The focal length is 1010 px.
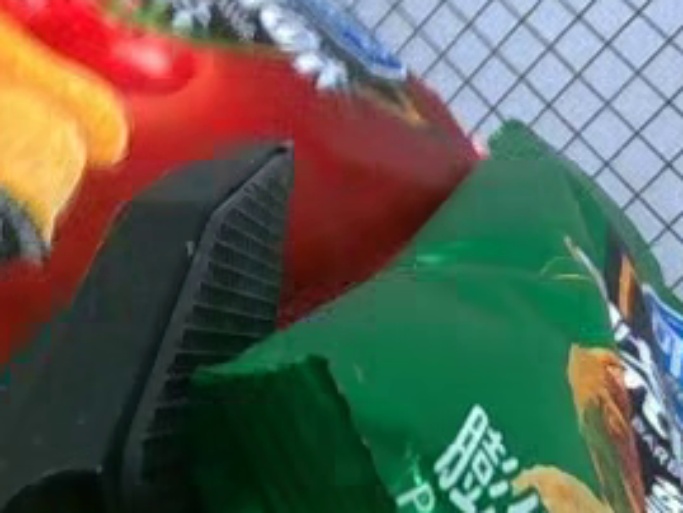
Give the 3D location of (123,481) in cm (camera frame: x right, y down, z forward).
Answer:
(-1.3, 1.3, 6.4)

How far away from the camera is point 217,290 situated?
8.2cm

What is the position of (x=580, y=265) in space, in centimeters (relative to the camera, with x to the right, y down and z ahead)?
(3.0, 0.1, 12.7)

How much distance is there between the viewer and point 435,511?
0.07 metres

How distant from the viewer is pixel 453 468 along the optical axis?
77mm

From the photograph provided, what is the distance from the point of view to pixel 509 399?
0.09 meters

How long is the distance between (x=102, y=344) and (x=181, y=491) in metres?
0.01

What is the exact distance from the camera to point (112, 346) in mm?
71

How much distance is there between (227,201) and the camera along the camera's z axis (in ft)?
0.28

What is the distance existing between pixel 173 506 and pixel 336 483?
1.1 centimetres

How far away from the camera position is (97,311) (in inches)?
2.94

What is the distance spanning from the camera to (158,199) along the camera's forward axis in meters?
0.09

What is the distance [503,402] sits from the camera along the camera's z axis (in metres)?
0.09

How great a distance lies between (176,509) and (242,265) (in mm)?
24

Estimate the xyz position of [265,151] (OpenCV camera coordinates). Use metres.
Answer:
(-0.007, -0.010, 0.099)
